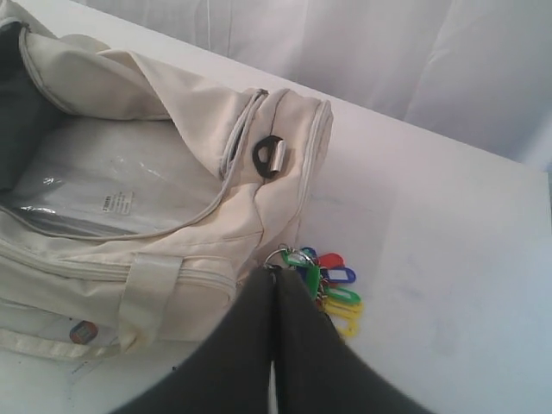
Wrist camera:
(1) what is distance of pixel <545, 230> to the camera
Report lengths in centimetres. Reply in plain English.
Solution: I'd estimate 65.1 cm.
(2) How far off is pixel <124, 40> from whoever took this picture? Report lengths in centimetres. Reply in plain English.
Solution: Its depth is about 83.8 cm.
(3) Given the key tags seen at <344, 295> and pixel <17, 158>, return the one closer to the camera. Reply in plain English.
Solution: Going with pixel <17, 158>.
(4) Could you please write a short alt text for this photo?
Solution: A dark gripper reaches toward a pale surface with an open beige fabric bag and a bunch of colorful tags.
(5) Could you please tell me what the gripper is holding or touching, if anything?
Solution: The gripper is right by the bunch of colorful tags, but it isn't clear from this view whether it is touching or holding them.
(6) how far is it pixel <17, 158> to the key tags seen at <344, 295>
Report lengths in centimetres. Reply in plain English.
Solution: I'd say 39.8 cm.
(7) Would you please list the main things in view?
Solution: In view are a beige fabric bag, a bunch of colorful plastic tags, a small black loop with a silver piece, a pale surface and a dark gripper.
